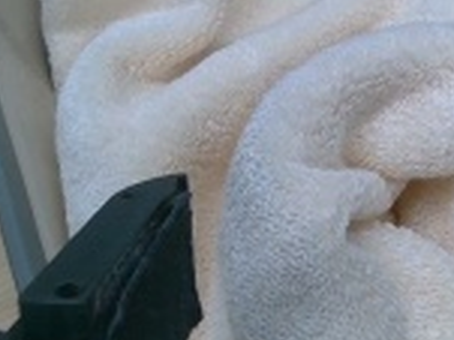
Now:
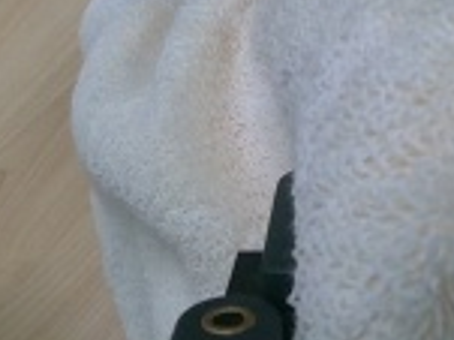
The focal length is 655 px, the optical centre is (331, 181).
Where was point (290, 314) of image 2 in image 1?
on the gripper
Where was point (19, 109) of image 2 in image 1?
out of view
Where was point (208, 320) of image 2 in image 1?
on the gripper
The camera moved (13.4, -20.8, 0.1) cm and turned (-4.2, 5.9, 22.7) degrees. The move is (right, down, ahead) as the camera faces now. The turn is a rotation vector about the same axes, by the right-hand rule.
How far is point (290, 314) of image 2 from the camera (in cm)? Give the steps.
Match in image 1: it moves with the camera, so can't triangulate
Depth ≈ 8.1 cm
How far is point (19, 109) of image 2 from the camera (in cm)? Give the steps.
Match in image 1: out of view, so can't triangulate
Depth ≈ 32.8 cm
